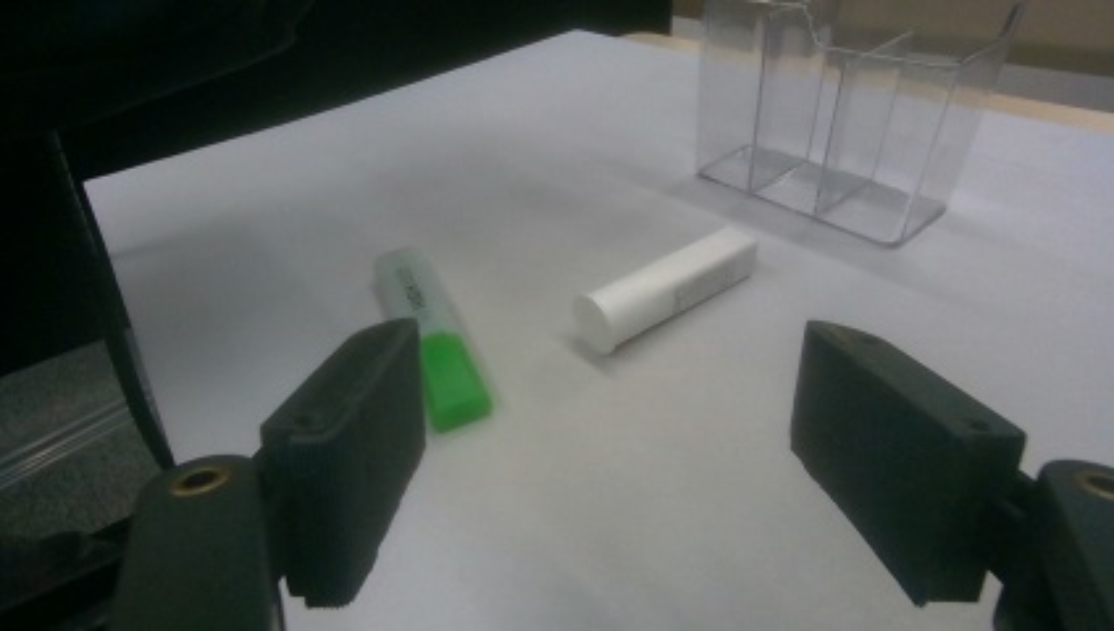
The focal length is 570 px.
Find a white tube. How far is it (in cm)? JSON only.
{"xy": [687, 277], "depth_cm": 24.3}
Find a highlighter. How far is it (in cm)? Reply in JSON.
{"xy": [411, 293], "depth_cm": 26.4}
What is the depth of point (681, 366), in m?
0.231
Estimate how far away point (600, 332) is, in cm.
23.1
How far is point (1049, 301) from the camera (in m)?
0.239
